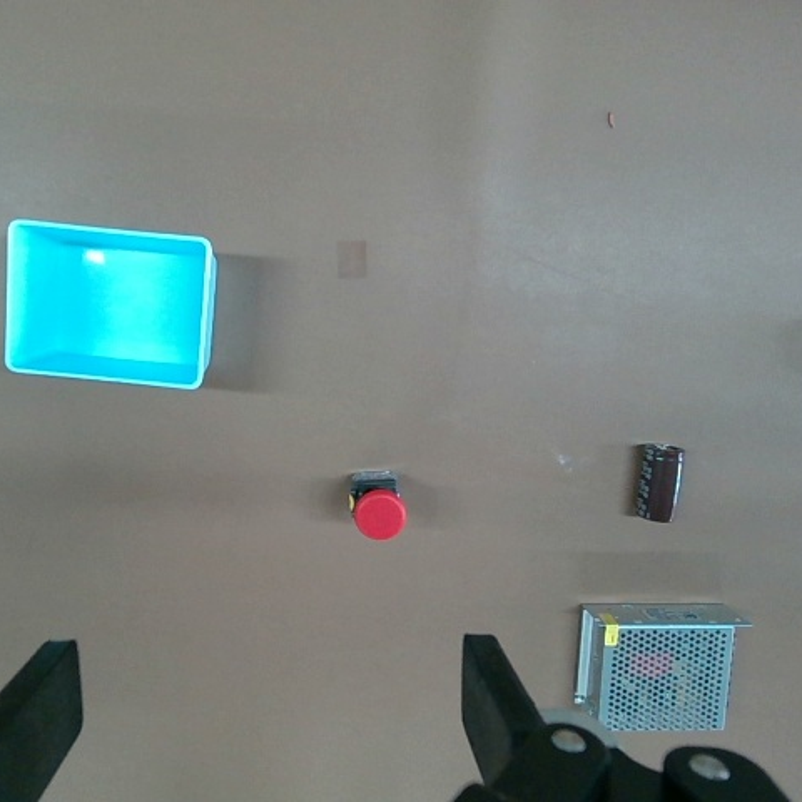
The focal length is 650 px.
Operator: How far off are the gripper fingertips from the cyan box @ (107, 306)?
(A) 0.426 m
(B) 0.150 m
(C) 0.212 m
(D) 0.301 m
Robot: (A)
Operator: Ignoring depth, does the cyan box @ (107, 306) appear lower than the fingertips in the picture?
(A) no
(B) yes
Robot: (A)
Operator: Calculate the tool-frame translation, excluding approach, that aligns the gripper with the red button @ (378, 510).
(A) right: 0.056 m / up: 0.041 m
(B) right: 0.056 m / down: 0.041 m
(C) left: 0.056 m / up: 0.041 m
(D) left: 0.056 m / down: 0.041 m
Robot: (B)
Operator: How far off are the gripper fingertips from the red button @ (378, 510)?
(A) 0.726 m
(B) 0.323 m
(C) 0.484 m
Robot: (B)
